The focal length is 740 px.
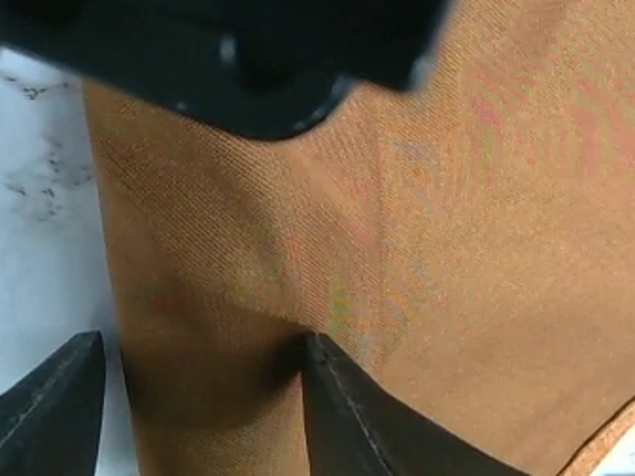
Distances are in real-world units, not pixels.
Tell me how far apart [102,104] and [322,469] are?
0.239 ft

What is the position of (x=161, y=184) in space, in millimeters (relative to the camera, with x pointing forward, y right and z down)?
(129, -28, -10)

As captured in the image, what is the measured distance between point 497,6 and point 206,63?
0.125m

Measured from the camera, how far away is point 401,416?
0.101 m

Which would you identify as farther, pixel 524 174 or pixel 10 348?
pixel 524 174

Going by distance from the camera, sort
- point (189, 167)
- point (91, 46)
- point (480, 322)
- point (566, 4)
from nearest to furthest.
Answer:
1. point (91, 46)
2. point (189, 167)
3. point (566, 4)
4. point (480, 322)

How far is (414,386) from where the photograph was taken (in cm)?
18.1

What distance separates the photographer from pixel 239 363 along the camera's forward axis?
0.483 feet

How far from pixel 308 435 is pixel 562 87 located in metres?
0.090

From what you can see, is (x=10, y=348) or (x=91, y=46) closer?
(x=91, y=46)

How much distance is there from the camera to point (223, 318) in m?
0.142

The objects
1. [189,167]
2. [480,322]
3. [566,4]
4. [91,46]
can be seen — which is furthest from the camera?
[480,322]

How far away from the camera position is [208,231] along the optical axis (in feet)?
0.440

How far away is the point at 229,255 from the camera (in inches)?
5.40

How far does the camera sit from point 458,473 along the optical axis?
0.265ft

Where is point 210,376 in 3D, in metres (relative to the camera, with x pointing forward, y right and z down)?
(0.146, -0.021, 0.028)

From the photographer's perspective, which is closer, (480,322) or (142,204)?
(142,204)

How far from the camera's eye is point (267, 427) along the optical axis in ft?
0.515

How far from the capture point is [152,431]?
0.151 m

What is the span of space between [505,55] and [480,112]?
0.48 inches

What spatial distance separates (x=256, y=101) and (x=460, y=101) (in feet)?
0.404

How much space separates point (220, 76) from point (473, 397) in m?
0.163

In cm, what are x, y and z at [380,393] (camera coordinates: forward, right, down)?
(11.1, 0.9, 2.3)
